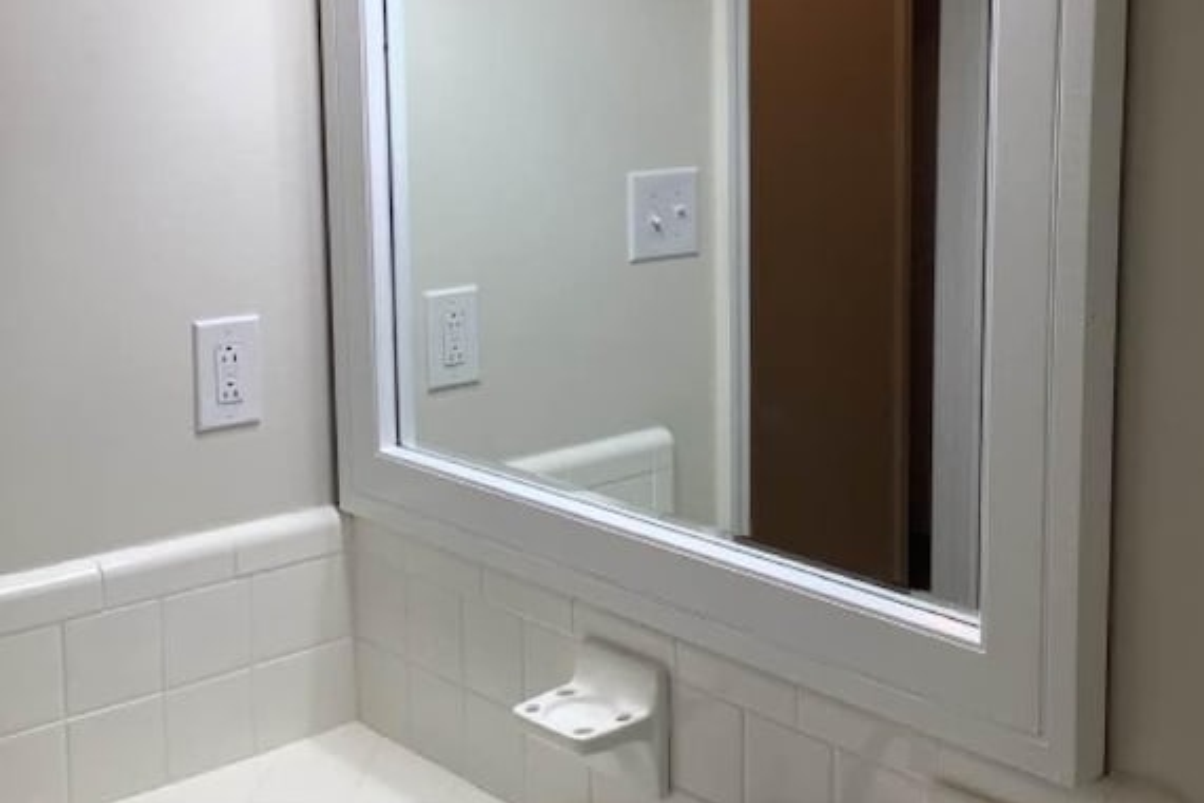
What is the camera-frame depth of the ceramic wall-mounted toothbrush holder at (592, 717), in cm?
137.4
